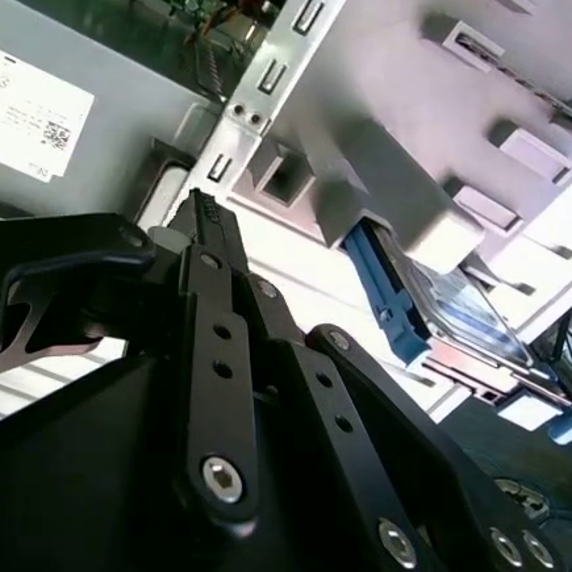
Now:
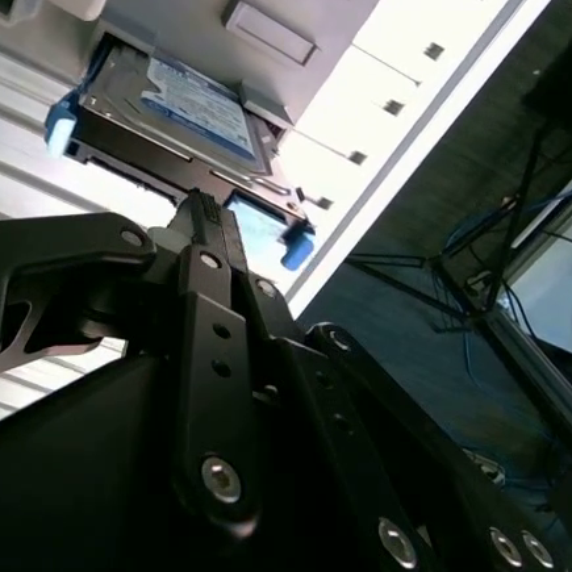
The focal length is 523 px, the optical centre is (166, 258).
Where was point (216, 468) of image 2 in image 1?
on the gripper
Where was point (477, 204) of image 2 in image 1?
hidden
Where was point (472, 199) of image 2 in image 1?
hidden
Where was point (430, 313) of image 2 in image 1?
hidden
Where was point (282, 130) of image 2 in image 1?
[491, 287]
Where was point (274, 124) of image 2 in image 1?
[485, 282]
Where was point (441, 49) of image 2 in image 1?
out of view
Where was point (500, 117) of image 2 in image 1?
hidden
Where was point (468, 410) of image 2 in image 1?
[515, 442]
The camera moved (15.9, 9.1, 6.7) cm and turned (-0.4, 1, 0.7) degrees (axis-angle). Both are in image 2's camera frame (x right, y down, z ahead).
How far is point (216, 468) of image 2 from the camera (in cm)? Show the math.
In image 1: it moves with the camera, so can't triangulate
Estimated depth ~ 6.8 cm
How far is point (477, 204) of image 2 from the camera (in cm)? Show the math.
In image 1: hidden, so can't triangulate
Estimated depth ~ 126.1 cm
